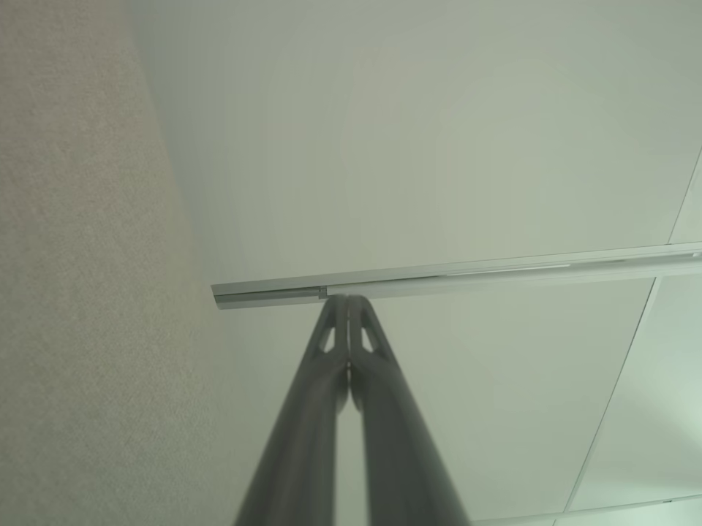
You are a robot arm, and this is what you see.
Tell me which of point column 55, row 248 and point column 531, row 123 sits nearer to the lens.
Point column 55, row 248, by the look of it.
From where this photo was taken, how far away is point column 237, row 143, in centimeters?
About 63.6 cm from the camera.
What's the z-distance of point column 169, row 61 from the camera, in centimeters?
It's roughly 57.3 cm from the lens.
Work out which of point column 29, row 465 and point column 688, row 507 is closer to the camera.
Point column 29, row 465, it seems.
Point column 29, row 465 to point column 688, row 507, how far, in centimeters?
About 192.2 cm.
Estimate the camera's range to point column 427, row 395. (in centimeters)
Roughly 94.5 cm.
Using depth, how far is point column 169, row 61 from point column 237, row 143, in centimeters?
My estimate is 15.6 cm.
